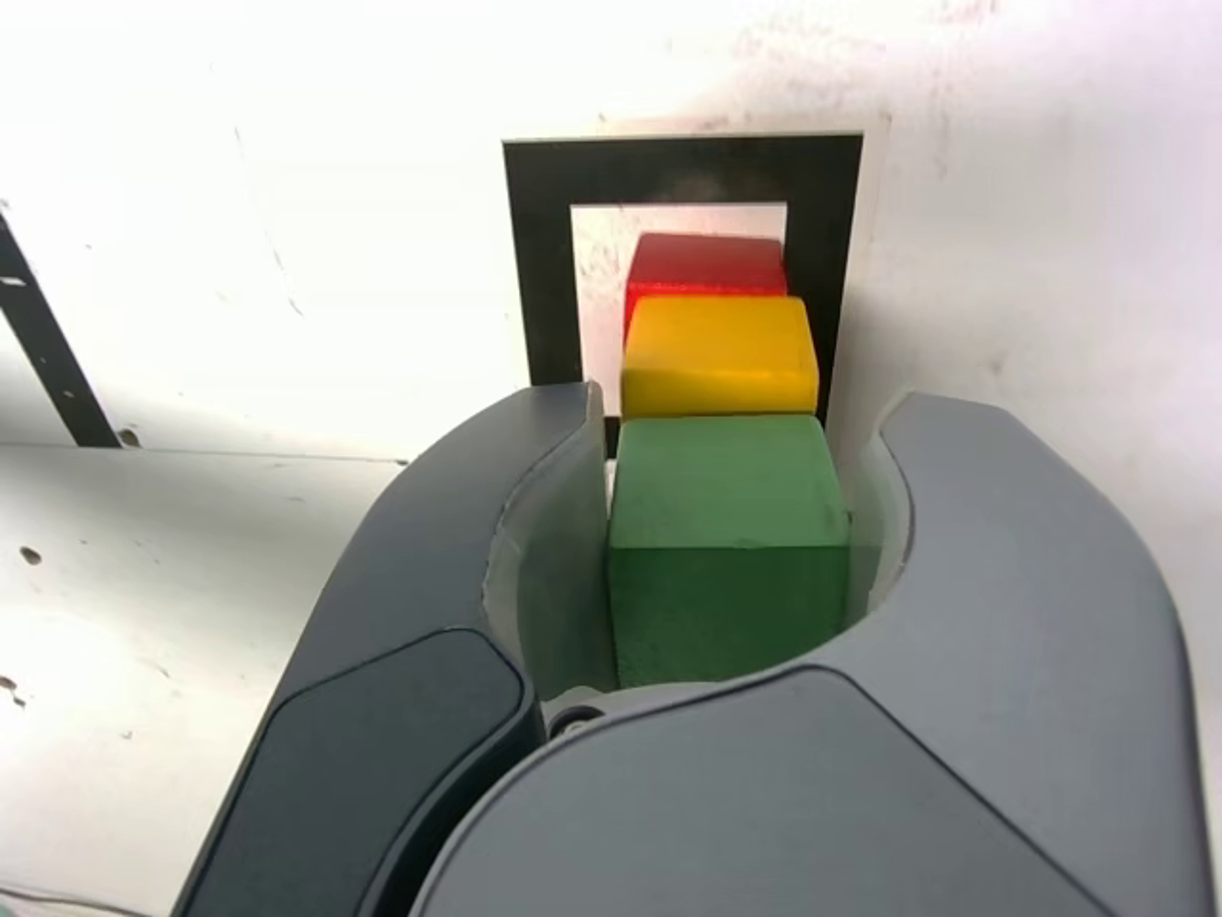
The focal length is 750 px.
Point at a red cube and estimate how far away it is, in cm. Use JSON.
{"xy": [684, 266], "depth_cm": 19.3}
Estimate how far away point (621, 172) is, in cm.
20.8
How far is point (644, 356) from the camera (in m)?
0.157
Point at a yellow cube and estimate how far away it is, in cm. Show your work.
Position in the image: (701, 354)
Edges: (625, 358), (812, 350)
Size in pixels = √((812 - 625)² + (358 - 350)²) = 187 px
True size ≈ 3.9 cm
Depth = focal length × true size / size in pixels = 750 × 3.9 / 187 = 15.6 cm
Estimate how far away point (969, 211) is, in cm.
20.1
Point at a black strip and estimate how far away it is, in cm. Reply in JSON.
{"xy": [31, 319], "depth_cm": 26.3}
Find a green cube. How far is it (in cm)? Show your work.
Position in the image: (728, 553)
Edges: (610, 553), (847, 547)
Size in pixels = √((847 - 610)² + (553 - 547)²) = 237 px
True size ≈ 3.8 cm
Depth = focal length × true size / size in pixels = 750 × 3.8 / 237 = 12.0 cm
